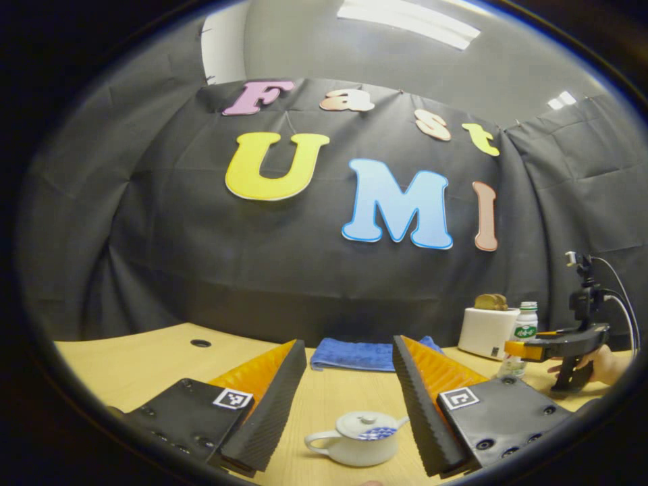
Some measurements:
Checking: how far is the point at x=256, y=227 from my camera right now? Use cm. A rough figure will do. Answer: Maybe 69 cm.
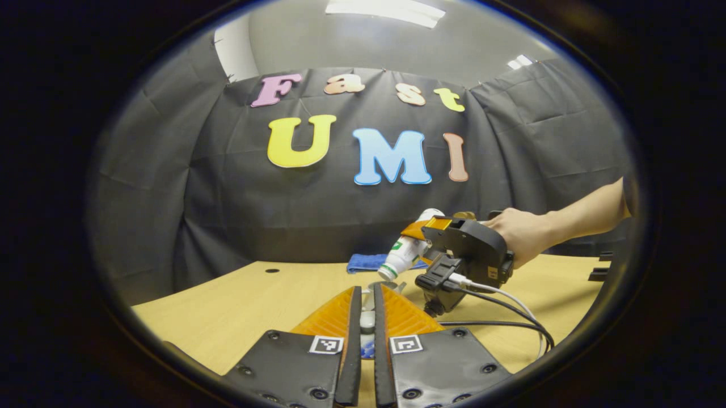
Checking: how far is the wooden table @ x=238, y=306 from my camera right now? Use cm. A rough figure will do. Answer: Maybe 32 cm.
